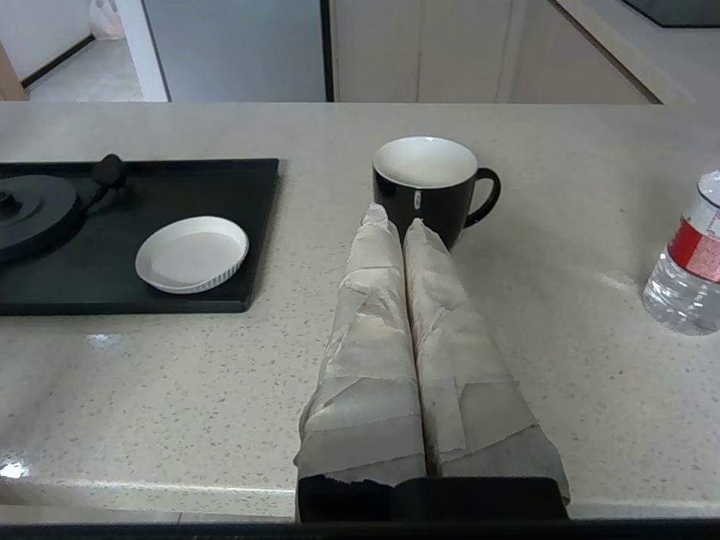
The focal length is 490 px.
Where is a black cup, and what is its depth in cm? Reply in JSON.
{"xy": [429, 172], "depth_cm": 45.8}
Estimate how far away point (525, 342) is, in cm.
39.8
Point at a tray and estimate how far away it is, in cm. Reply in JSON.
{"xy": [76, 280], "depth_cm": 44.5}
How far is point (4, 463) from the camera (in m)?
0.322
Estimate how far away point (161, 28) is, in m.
1.513
